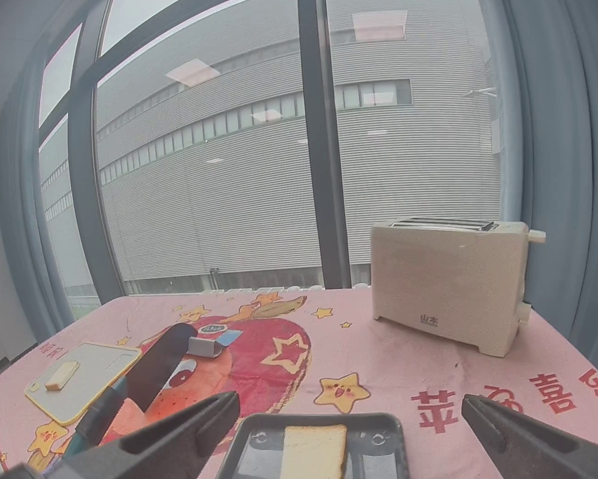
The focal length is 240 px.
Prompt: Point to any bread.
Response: 313,468

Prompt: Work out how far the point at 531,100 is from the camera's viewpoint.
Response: 0.400 m

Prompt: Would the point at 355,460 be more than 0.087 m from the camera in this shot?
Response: yes

